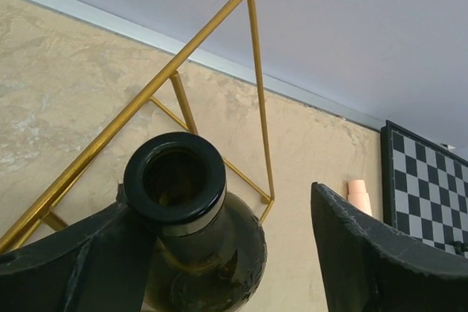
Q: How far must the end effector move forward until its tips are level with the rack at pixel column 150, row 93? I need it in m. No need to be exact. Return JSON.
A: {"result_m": 0.04}
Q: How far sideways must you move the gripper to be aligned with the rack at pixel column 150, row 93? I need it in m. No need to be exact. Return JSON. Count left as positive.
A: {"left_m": 0.04}
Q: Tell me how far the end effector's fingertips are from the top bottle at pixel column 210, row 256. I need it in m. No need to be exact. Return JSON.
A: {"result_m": 0.03}
